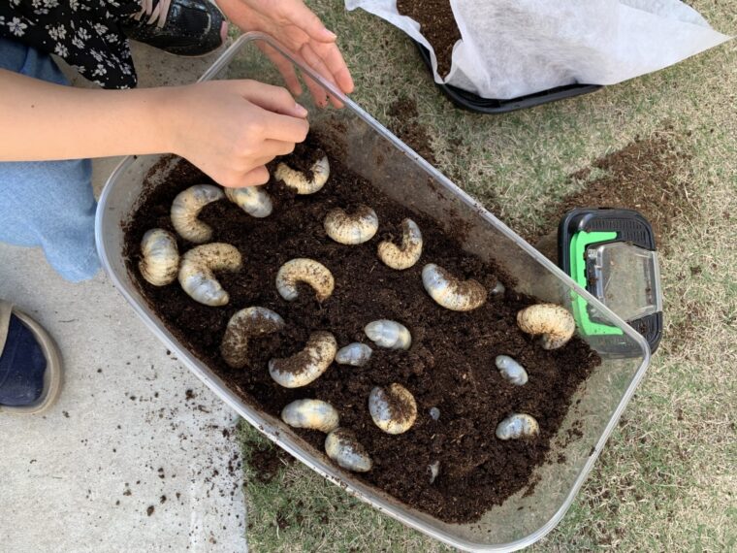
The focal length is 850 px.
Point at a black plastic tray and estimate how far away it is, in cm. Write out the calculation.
Pixel: (503, 104)
Edge pixels: (437, 86), (598, 88)
Size in the image = sqrt((598 - 437)^2 + (88 - 86)^2) = 161 px
Actual size: about 15.1 cm
Distance from the camera = focal length * actual size / size in the image = 850 * 15.1 / 161 = 79.7 cm
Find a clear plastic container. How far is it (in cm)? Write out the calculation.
Pixel: (480, 243)
Edge pixels: (205, 76), (589, 468)
Size in the image = sqrt((589 - 205)^2 + (468 - 76)^2) = 549 px
Actual size: about 42.8 cm
Distance from the camera = focal length * actual size / size in the image = 850 * 42.8 / 549 = 66.3 cm
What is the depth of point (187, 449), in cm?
77.4
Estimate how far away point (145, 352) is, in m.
0.781
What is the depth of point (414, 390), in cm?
65.4
